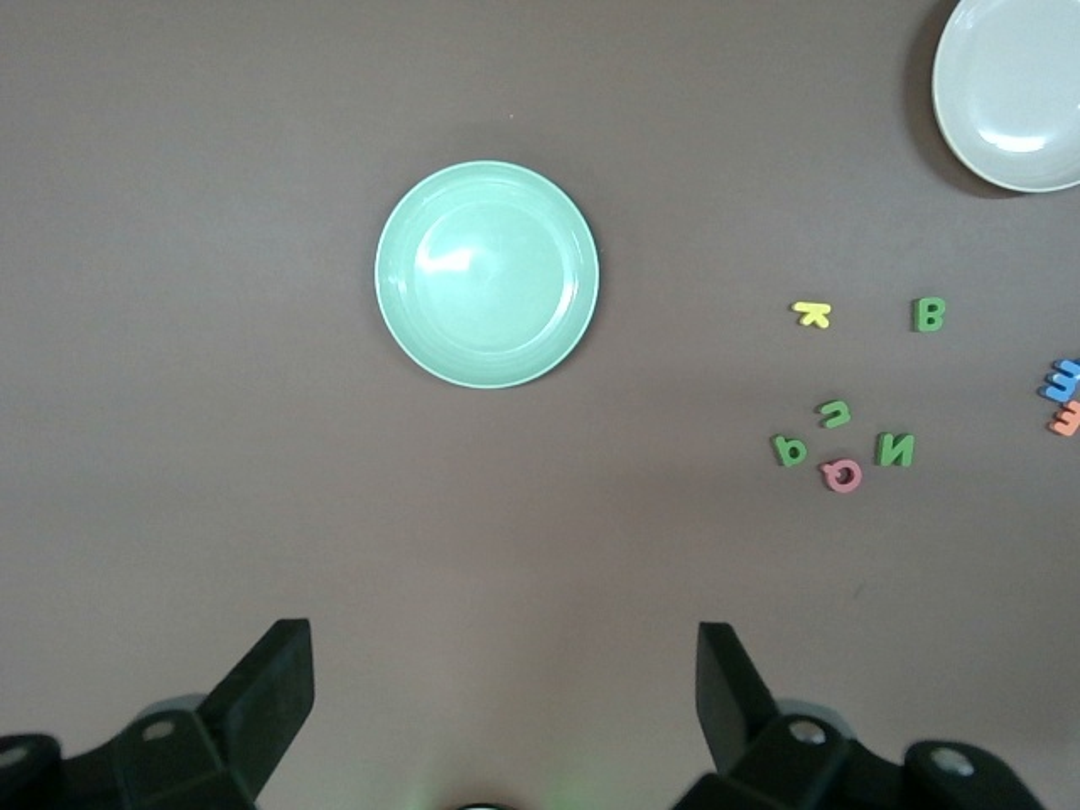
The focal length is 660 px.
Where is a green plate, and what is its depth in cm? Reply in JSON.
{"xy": [485, 262], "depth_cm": 60.1}
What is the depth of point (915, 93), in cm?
58.0
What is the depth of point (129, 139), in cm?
58.7
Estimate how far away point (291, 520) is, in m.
0.646
